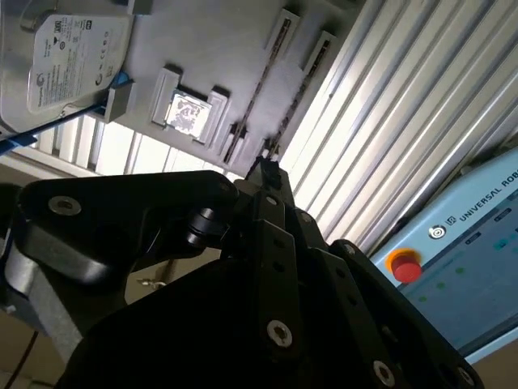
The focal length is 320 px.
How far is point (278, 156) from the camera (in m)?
0.326
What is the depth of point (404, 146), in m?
0.323
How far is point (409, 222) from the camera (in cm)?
34.3
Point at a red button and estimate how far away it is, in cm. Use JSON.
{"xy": [407, 271], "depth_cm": 33.4}
